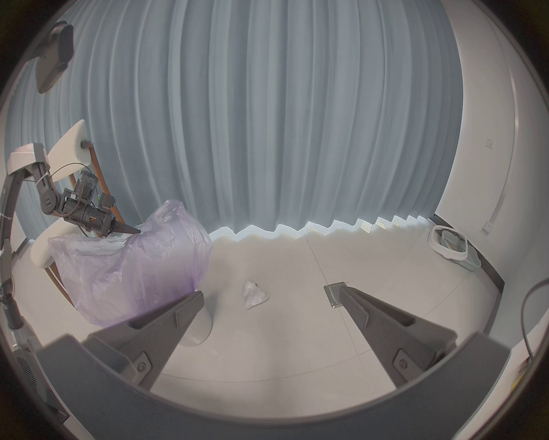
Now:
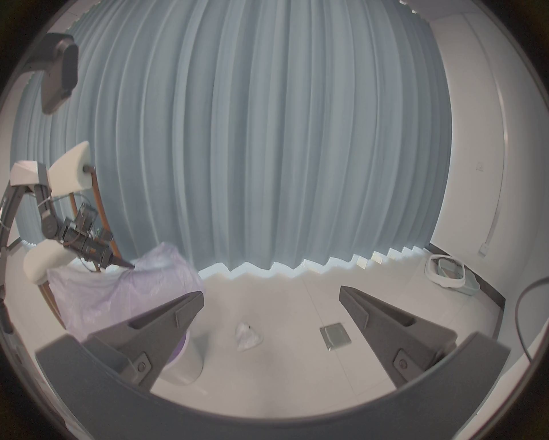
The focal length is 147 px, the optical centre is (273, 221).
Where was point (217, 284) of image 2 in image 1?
[224, 246]
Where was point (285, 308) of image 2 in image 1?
[290, 267]
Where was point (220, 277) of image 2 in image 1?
[226, 240]
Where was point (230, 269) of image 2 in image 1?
[235, 232]
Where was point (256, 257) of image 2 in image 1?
[260, 219]
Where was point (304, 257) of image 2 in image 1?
[308, 220]
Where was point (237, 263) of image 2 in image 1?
[242, 225]
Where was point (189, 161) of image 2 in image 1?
[188, 124]
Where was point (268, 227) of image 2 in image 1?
[272, 187]
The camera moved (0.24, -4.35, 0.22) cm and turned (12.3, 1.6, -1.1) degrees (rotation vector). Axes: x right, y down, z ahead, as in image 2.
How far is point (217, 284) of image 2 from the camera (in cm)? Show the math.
In image 1: (224, 246)
Lens distortion: small
With the camera's turn undone = (224, 246) rotated by (-12.3, -1.6, 1.1) degrees = (215, 280)
Shift in y = 280 − 284 = -4 px, too small to triangulate
Estimated depth ≈ 79.1 cm
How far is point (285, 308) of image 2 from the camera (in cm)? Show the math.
In image 1: (290, 267)
Lens distortion: too large to triangulate
Estimated depth ≈ 66.6 cm
